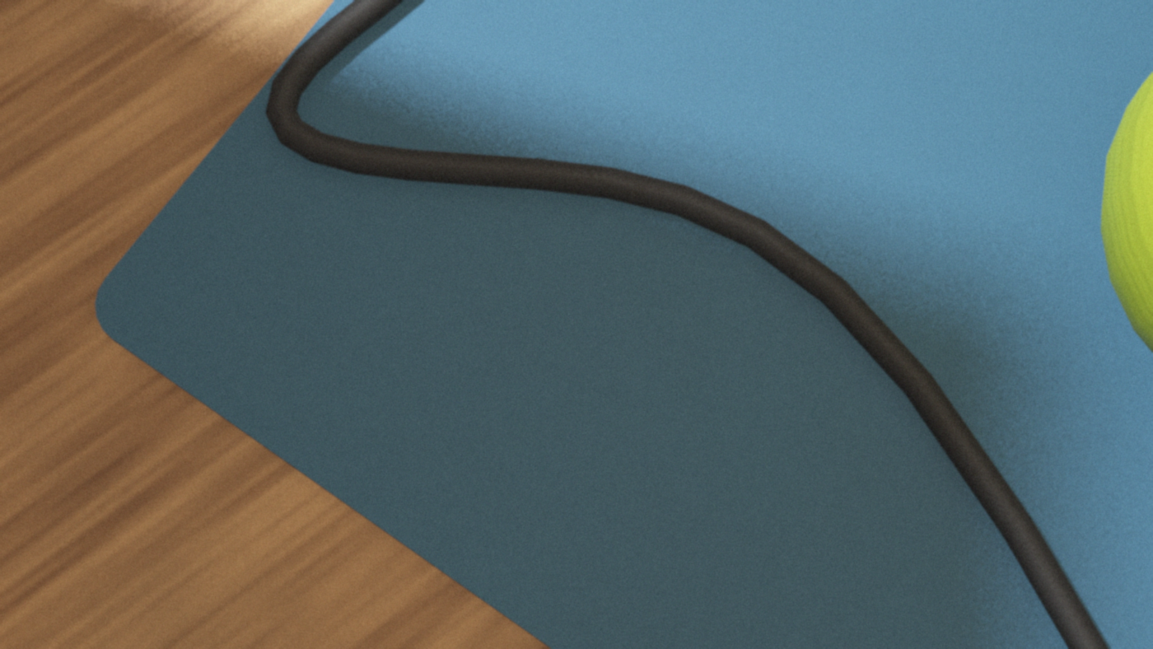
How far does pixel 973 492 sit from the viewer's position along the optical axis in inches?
13.62

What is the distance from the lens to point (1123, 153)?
32.3cm

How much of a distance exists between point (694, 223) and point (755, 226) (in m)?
0.012

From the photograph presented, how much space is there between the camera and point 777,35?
377 millimetres

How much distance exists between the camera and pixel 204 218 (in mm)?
364

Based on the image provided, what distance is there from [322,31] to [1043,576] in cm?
17.2

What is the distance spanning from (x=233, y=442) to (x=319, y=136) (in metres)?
0.061

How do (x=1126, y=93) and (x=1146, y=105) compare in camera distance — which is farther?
(x=1126, y=93)

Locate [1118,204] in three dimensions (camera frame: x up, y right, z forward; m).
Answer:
(0.020, 0.093, 0.322)

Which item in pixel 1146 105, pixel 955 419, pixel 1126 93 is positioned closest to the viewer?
pixel 1146 105

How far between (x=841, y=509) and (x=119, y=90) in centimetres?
16.3

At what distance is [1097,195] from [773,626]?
0.350 ft

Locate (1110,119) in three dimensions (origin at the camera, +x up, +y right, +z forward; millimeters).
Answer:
(41, 105, 372)

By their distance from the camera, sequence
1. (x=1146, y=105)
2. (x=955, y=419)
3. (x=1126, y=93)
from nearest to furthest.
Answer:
(x=1146, y=105) → (x=955, y=419) → (x=1126, y=93)

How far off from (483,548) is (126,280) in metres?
0.086

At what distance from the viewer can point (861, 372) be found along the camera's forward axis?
1.167 feet

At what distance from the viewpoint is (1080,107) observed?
1.224 feet

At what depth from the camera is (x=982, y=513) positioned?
34.8 cm

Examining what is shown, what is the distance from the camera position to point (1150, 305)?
0.319 m

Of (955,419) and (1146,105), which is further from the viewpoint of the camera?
(955,419)

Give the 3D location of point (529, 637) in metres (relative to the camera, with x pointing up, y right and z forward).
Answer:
(-0.056, -0.009, 0.341)

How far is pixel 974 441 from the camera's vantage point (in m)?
0.346
